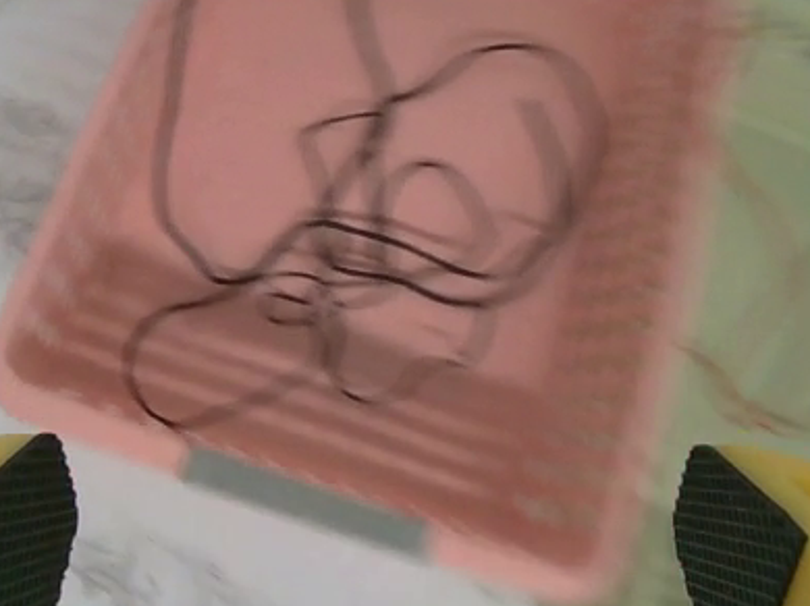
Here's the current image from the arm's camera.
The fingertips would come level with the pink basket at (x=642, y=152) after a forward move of 25.4 cm.
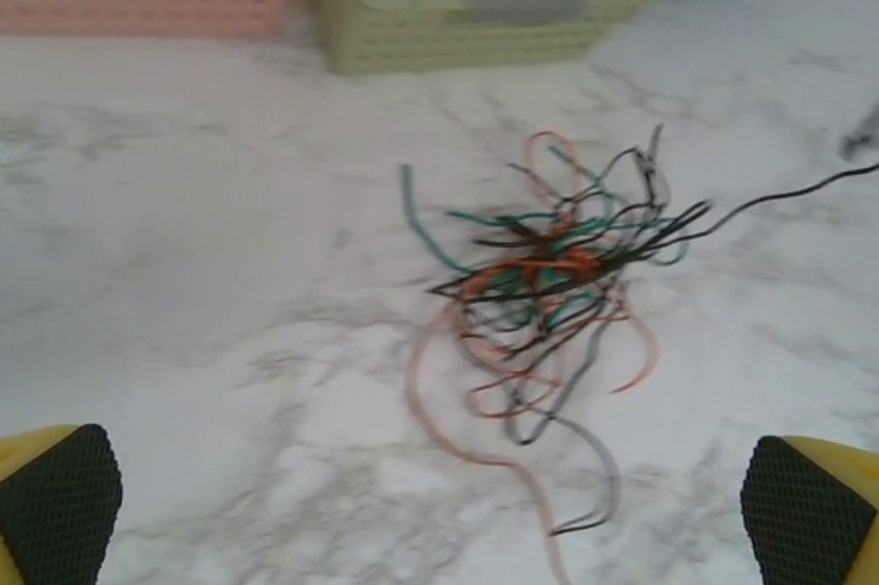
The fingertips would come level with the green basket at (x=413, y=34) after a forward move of 33.3 cm.
